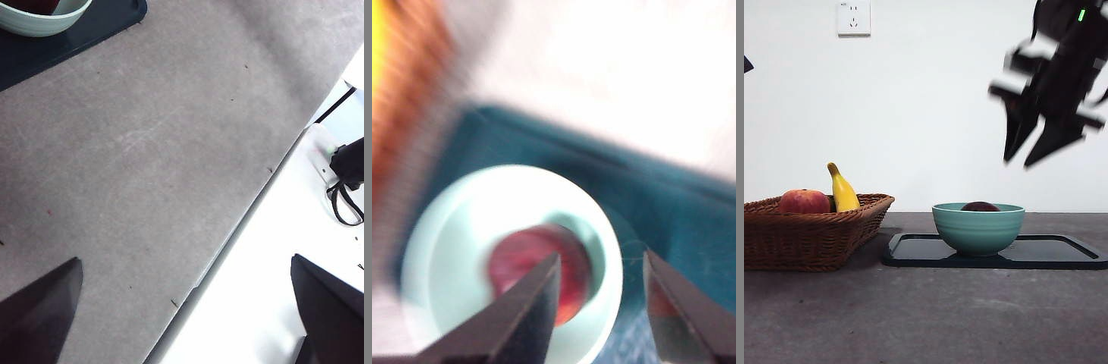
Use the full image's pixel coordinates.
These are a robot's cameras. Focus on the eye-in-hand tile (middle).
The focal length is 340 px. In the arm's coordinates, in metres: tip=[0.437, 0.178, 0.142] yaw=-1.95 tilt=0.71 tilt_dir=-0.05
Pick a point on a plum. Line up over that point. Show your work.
Plum: at (523, 251)
Spot straight below the gripper: (629, 269)
Offset right in the image: about -0.059 m
Offset up in the image: about 0.009 m
Image right, in the arm's axes = (cos(yaw), sin(yaw)) = (cos(-1.95), sin(-1.95)) = (-0.370, -0.929)
Image up, in the arm's axes = (-sin(yaw), cos(yaw)) = (0.929, -0.370)
Move = offset right * image right + offset up * image up = -0.059 * (-0.370, -0.929) + 0.009 * (0.929, -0.370) = (0.030, 0.051) m
Goal = tip + move = (0.437, 0.178) + (0.030, 0.051) = (0.467, 0.229) m
Length of the move = sqrt(0.030^2 + 0.051^2) = 0.059 m
Lined up to begin with (within 0.02 m)? 0.059 >= 0.02, so no
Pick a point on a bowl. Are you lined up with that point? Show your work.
Bowl: at (450, 264)
Spot straight below the gripper: (629, 269)
Offset right in the image: about -0.117 m
Offset up in the image: about 0.003 m
Image right, in the arm's axes = (cos(yaw), sin(yaw)) = (cos(-1.95), sin(-1.95)) = (-0.370, -0.929)
Image up, in the arm's axes = (-sin(yaw), cos(yaw)) = (0.929, -0.370)
Move = offset right * image right + offset up * image up = -0.117 * (-0.370, -0.929) + 0.003 * (0.929, -0.370) = (0.046, 0.108) m
Goal = tip + move = (0.437, 0.178) + (0.046, 0.108) = (0.483, 0.286) m
Length of the move = sqrt(0.046^2 + 0.108^2) = 0.117 m
Lined up (within 0.02 m)? 0.117 >= 0.02, so no
